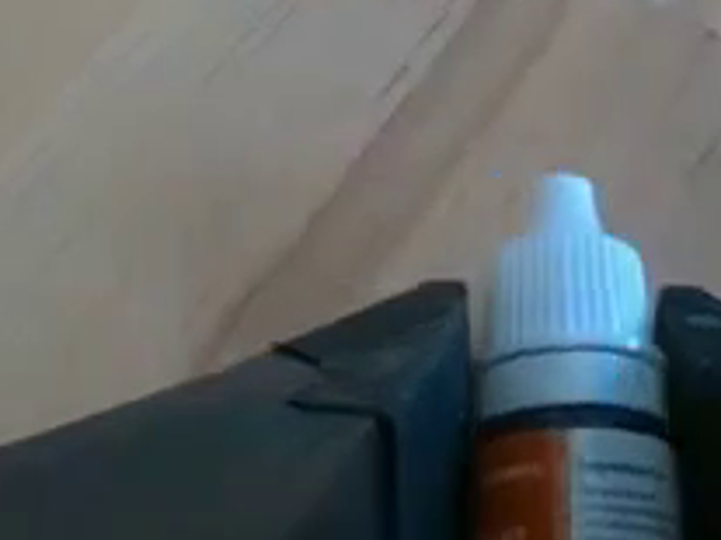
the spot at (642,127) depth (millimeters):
100
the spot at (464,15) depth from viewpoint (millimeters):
106
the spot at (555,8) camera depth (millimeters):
105
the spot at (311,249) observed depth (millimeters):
99
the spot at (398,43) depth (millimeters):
105
